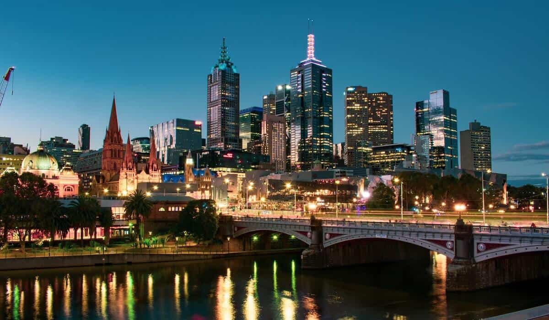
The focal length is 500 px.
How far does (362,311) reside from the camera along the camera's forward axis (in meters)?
63.8

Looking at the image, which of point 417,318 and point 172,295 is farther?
point 172,295

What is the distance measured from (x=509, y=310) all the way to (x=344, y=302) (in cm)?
2054

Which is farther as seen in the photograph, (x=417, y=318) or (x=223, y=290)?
(x=223, y=290)

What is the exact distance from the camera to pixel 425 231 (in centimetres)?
7494

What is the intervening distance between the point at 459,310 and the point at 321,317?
662 inches

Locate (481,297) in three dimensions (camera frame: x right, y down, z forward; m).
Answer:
(27.44, 18.32, 67.00)

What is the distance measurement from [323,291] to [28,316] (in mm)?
40571

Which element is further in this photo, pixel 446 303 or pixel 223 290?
pixel 223 290

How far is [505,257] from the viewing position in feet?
242

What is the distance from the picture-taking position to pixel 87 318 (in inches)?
2448

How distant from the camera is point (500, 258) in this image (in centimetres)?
7412

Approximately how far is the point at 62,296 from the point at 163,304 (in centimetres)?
1611

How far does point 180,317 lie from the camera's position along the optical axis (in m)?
62.3

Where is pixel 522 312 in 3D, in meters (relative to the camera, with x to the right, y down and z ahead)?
(12.35, 7.62, 25.11)

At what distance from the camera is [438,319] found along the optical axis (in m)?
58.5

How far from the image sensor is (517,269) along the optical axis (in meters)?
77.5

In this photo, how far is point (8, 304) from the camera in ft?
225

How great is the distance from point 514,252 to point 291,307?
2952 cm

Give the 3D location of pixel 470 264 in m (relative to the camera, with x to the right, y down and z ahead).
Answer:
(27.06, 14.43, 69.62)

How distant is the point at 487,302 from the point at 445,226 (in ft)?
46.1
